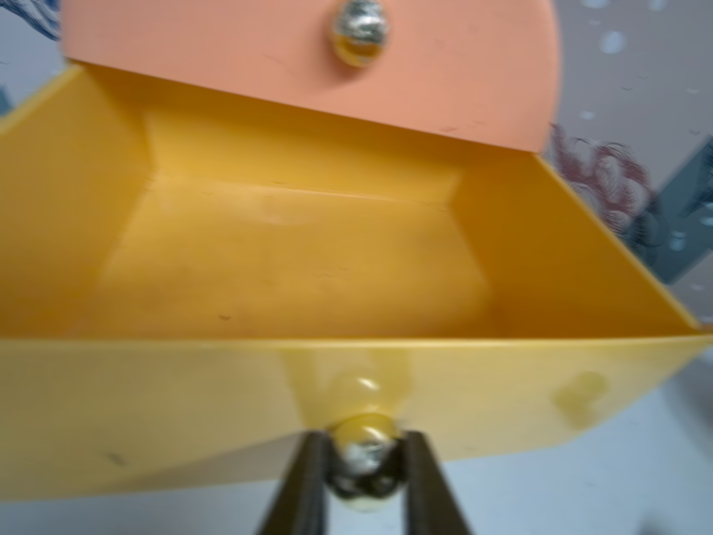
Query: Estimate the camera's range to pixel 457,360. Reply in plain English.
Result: Maybe 0.082 metres.
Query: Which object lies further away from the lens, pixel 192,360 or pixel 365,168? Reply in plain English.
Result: Pixel 365,168 is more distant.
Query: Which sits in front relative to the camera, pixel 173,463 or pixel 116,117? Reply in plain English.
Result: pixel 173,463
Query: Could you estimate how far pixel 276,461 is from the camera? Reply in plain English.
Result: I'd say 0.110 metres.
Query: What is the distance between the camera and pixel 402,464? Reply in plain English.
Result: The camera is 0.088 metres from pixel 402,464.
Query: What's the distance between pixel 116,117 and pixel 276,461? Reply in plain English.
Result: Straight line: 0.155 metres.
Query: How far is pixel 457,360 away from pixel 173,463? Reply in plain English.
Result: That's roughly 0.085 metres.
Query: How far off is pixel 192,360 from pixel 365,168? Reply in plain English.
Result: It comes to 0.171 metres.
